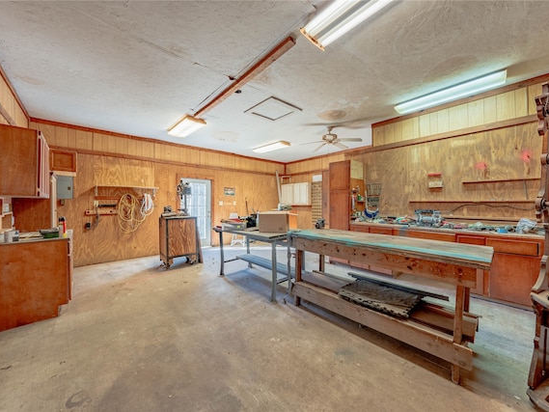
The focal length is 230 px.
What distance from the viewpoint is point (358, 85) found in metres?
3.19

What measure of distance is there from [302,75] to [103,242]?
5.07 m

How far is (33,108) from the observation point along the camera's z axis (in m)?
3.67

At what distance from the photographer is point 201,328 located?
7.79 ft

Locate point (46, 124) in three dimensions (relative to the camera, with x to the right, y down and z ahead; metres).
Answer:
(-4.33, -1.54, 4.21)

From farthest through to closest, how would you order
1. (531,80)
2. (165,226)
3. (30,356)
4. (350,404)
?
(165,226)
(531,80)
(30,356)
(350,404)

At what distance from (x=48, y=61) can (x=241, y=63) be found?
2.15m

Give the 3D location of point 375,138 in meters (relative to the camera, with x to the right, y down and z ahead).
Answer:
(2.07, -1.39, 4.77)

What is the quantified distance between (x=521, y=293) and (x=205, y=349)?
367 cm

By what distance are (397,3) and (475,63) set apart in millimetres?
1565

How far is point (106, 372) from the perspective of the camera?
1.75m

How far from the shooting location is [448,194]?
3.94 metres

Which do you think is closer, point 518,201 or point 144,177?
point 518,201

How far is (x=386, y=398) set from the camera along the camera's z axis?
5.11 ft

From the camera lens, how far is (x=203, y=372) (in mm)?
1765

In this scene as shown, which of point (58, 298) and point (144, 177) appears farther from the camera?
point (144, 177)

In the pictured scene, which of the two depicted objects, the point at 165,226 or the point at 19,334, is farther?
the point at 165,226

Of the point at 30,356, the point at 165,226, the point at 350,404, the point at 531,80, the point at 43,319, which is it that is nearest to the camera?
the point at 350,404

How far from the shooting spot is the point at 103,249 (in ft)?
15.7

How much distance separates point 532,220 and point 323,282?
2926 mm

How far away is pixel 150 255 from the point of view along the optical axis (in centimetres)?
542

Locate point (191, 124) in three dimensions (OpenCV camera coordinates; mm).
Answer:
(-1628, -1581, 4409)

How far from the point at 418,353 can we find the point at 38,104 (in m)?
5.97
